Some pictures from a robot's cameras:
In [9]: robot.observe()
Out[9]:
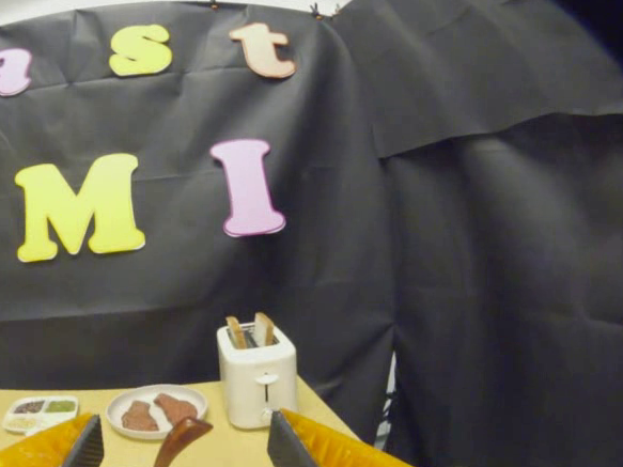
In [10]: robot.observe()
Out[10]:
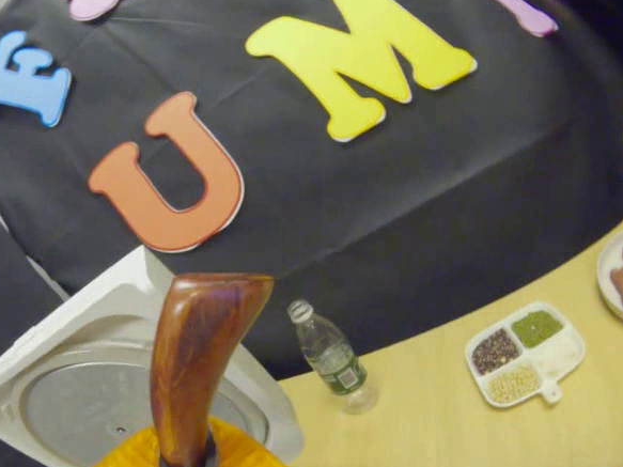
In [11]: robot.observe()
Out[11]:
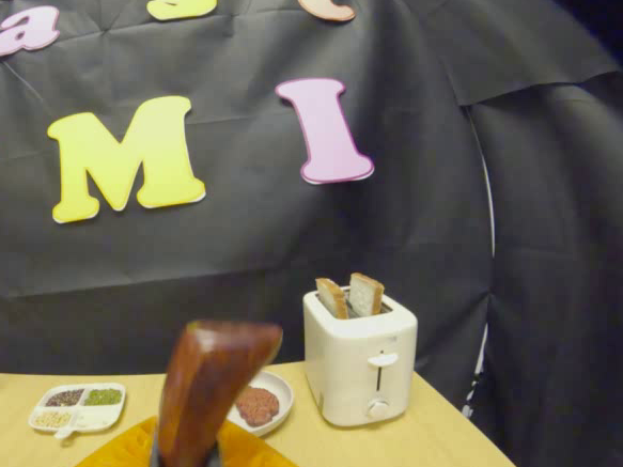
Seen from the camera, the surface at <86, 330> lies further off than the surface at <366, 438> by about 22.9 cm.
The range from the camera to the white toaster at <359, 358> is 39.0 cm.
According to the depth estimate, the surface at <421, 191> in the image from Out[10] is 59.2 cm from the camera.
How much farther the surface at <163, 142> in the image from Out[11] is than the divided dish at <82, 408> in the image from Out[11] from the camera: 31.4 cm.
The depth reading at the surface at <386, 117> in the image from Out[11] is 83.5 cm.
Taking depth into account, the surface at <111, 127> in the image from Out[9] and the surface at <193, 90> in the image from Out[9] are 27.6 cm apart.
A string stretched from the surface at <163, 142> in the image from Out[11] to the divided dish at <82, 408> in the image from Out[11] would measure 64.8 cm.
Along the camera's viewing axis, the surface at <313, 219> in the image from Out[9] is 100.4 cm out.
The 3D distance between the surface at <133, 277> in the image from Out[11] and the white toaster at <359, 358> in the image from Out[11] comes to 52.4 cm.
